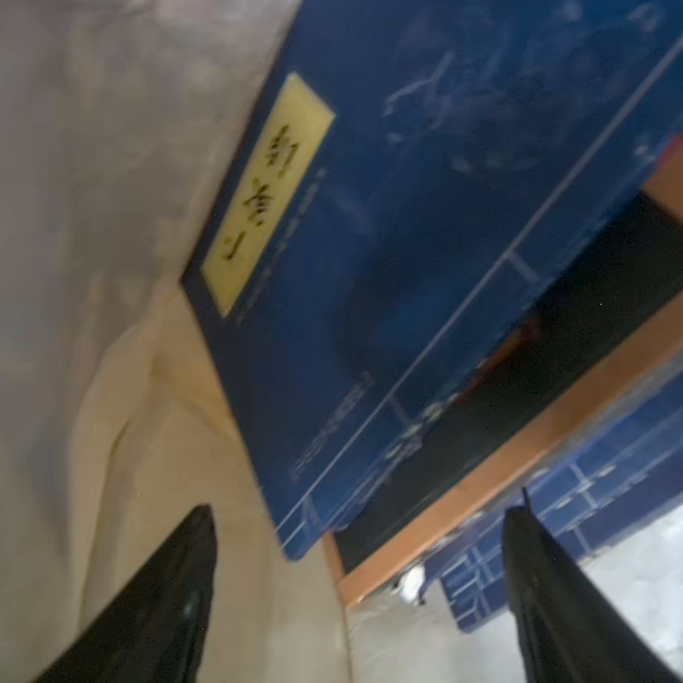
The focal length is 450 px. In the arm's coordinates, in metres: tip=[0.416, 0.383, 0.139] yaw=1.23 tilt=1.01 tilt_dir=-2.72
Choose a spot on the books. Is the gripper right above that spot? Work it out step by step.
Books: pixel (437, 182)
Spot straight below the gripper: (472, 508)
Offset right in the image ≈ 0.006 m (measured parallel to the ground, though from here the point appears left of the landing spot)
Offset up in the image ≈ 0.079 m
Image right, in the arm's axes = (cos(yaw), sin(yaw)) = (cos(1.23), sin(1.23)) = (0.334, 0.942)
Image up, in the arm's axes = (-sin(yaw), cos(yaw)) = (-0.942, 0.334)
Move = offset right · image right + offset up · image up = 0.006 · (0.334, 0.942) + 0.079 · (-0.942, 0.334) = (-0.072, 0.032) m
Goal = tip + move = (0.416, 0.383) + (-0.072, 0.032) = (0.344, 0.415) m
Length of the move = √((-0.072)² + 0.032²) = 0.079 m
Lined up (within 0.02 m)? 0.079 ≥ 0.02, so no
